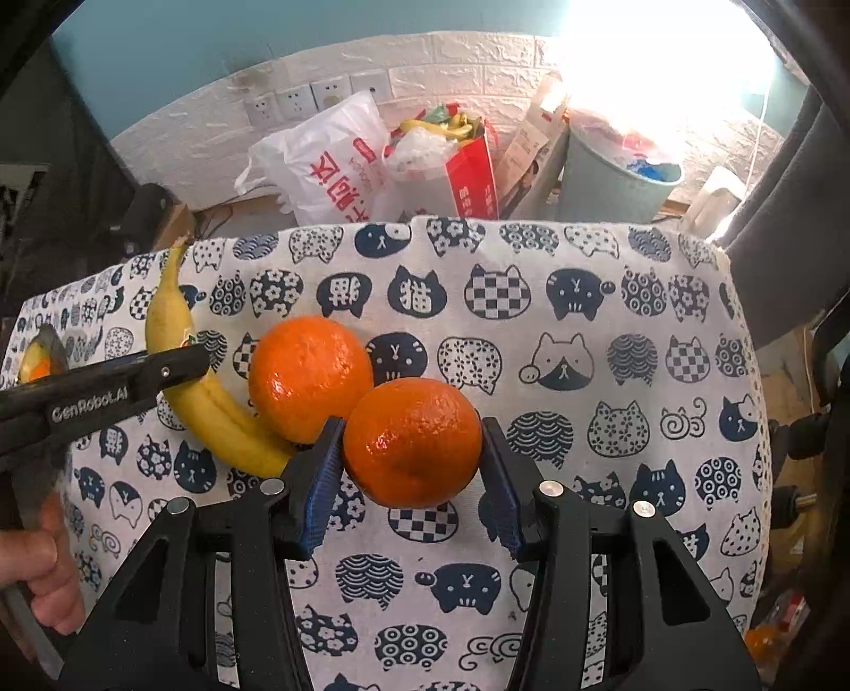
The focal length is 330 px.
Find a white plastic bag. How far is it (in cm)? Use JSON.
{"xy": [325, 161], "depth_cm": 54.1}
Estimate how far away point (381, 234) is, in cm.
21.6
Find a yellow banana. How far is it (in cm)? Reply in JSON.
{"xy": [234, 435], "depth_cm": 15.5}
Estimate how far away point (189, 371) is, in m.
0.143
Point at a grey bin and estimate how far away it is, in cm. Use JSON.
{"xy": [597, 190], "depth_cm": 46.9}
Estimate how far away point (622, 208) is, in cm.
46.5
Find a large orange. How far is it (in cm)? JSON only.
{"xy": [411, 440], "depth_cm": 9.1}
